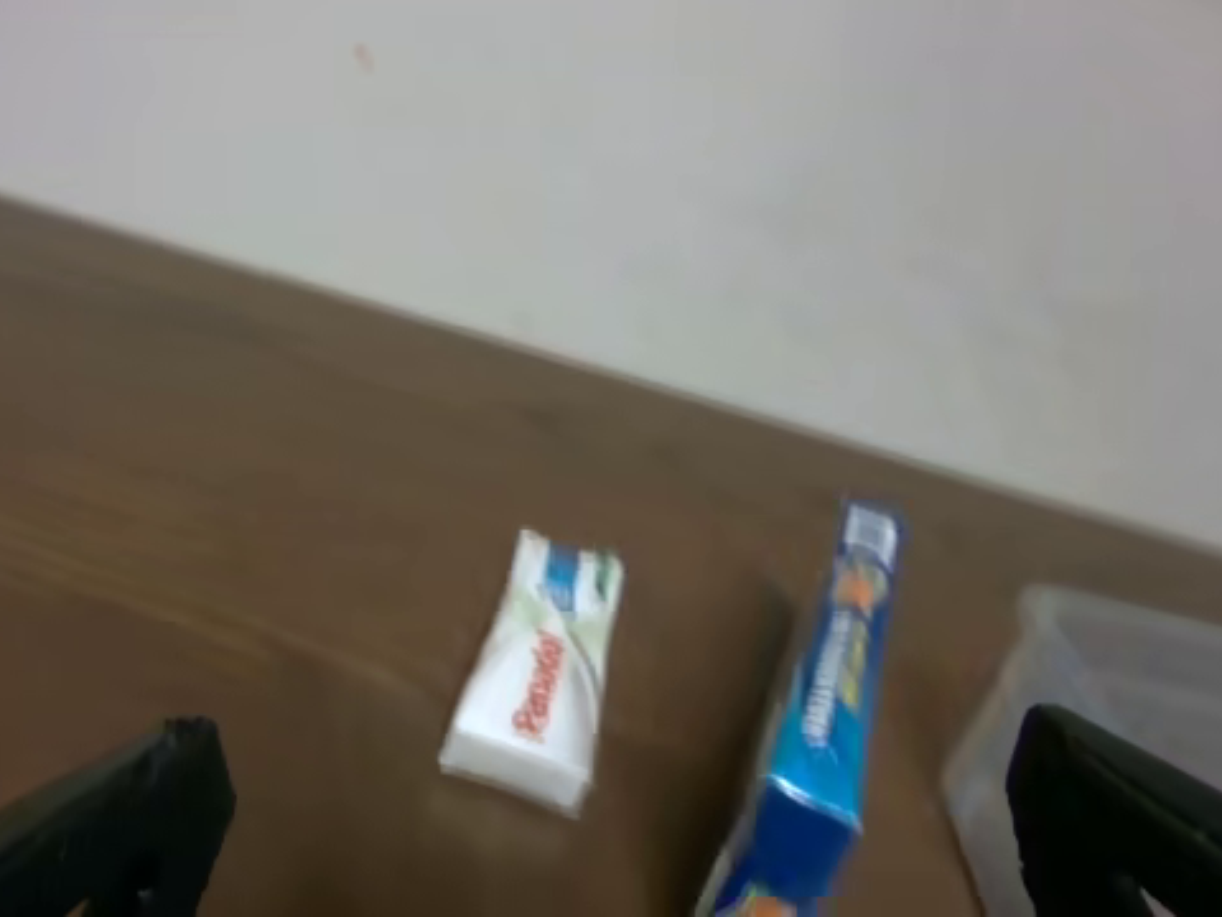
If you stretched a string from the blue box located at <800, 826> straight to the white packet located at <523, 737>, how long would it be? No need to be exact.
4 inches.
